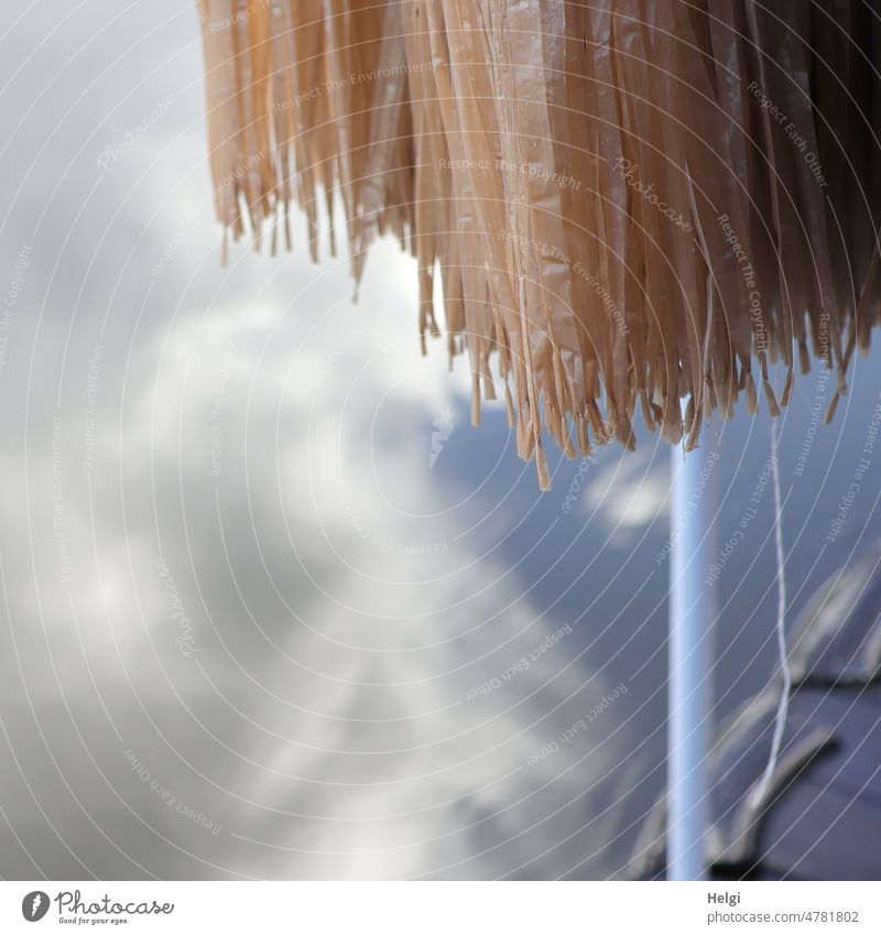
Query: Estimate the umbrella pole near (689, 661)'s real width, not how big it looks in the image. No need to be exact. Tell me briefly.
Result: Roughly 4 centimetres.
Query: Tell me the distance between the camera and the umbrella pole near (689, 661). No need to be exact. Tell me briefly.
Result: Approximately 130 centimetres.
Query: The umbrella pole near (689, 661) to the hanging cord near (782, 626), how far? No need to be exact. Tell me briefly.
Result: My estimate is 22 centimetres.
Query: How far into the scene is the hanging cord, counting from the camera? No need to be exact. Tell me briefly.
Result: It's about 148 centimetres away.
